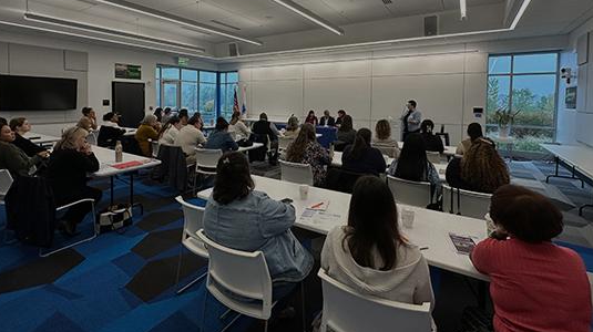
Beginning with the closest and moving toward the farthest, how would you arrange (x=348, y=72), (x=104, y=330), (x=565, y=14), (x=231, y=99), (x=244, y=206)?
1. (x=244, y=206)
2. (x=104, y=330)
3. (x=565, y=14)
4. (x=348, y=72)
5. (x=231, y=99)

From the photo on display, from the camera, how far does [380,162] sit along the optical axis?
3684 mm

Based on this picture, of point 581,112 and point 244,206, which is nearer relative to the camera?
point 244,206

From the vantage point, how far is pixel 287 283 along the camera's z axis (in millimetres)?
2048

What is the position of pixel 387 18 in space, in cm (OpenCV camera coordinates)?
(242, -394, 988)

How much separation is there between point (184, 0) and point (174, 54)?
18.8 ft

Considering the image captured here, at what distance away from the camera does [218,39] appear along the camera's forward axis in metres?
12.8

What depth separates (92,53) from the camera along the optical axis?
1103 cm

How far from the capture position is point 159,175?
20.0ft

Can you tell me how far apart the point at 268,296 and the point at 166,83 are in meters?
13.6

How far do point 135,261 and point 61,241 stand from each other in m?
1.04

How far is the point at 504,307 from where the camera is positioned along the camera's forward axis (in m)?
1.39

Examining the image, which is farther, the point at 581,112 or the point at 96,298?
the point at 581,112

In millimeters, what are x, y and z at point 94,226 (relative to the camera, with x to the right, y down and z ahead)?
(-2233, 670, 4016)

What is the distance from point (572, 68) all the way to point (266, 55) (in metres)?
8.72

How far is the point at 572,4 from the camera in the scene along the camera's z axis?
20.4ft

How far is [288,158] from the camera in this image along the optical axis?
450 cm

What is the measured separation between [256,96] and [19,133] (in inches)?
391

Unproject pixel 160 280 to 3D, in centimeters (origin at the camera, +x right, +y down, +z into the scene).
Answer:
(-115, 97, 304)

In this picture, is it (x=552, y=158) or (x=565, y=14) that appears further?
(x=552, y=158)

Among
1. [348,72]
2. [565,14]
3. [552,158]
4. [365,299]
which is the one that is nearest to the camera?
[365,299]

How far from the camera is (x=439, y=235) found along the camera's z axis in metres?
2.16

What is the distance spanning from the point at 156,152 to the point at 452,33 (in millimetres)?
7336
